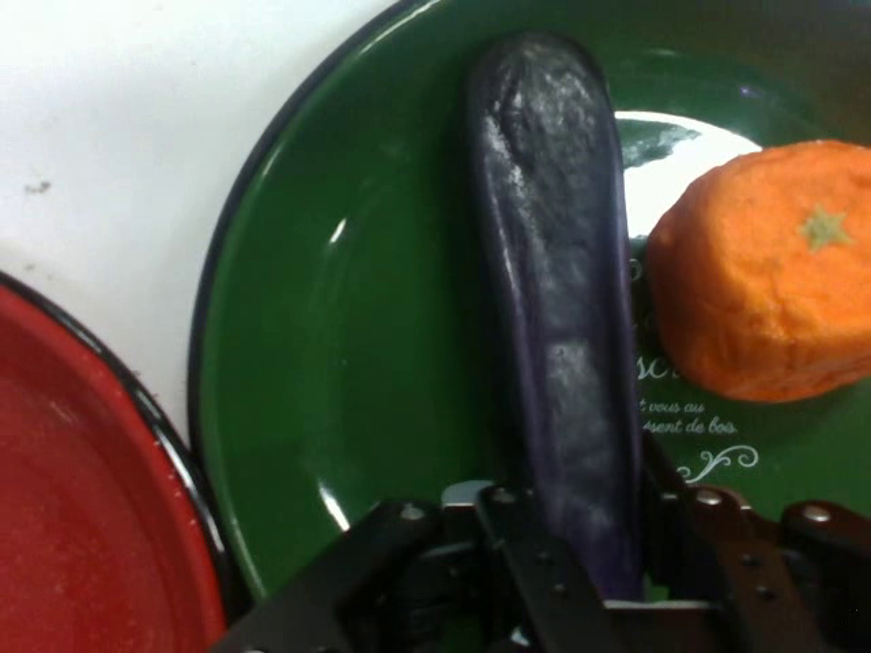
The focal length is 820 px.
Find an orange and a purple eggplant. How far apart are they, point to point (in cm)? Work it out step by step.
Orange: pixel (769, 265), depth ≈ 17.5 cm
Purple eggplant: pixel (558, 286), depth ≈ 16.6 cm
Gap across the image ≈ 4.6 cm
Depth gap = 17.5 − 16.6 = 0.9 cm
Straight-line distance = √(gap across the image² + depth gap²) = √(4.6² + 0.9²) = 4.7 cm
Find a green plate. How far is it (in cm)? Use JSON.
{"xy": [340, 312], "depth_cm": 22.7}
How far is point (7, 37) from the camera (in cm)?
25.3
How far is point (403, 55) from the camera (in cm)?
21.5
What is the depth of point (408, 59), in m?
0.22
